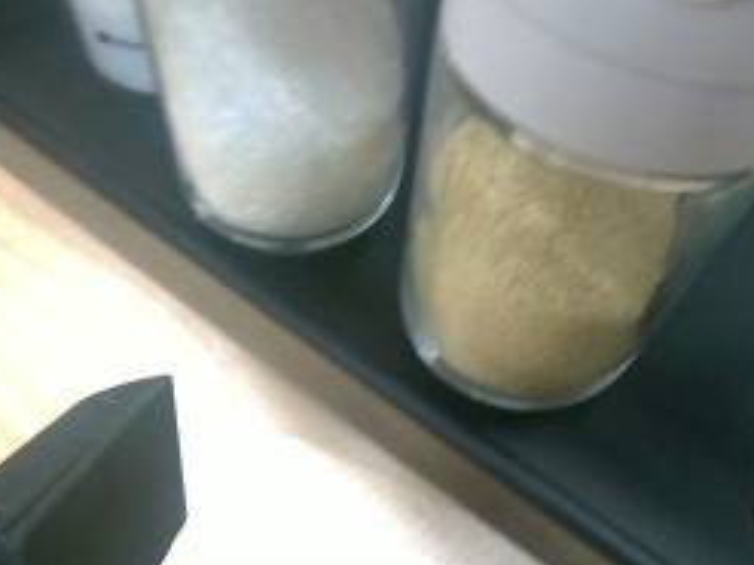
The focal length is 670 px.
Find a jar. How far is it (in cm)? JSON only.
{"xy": [282, 62], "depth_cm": 11.8}
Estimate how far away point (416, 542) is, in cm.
14.0
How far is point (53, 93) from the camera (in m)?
0.177
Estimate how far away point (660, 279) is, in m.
0.116
